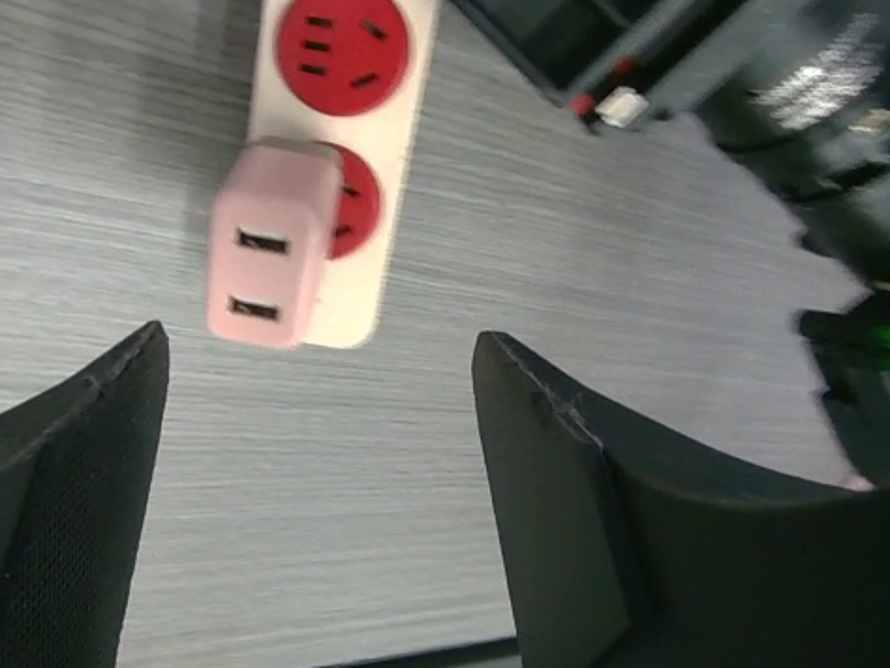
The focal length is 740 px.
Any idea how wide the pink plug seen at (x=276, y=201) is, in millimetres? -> 28 millimetres.
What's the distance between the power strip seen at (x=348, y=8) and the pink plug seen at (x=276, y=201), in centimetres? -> 5.5 centimetres.
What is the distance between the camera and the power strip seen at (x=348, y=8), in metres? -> 0.184 metres.
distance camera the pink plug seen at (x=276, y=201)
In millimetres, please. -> 166 millimetres.
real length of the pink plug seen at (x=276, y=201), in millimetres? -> 51 millimetres.
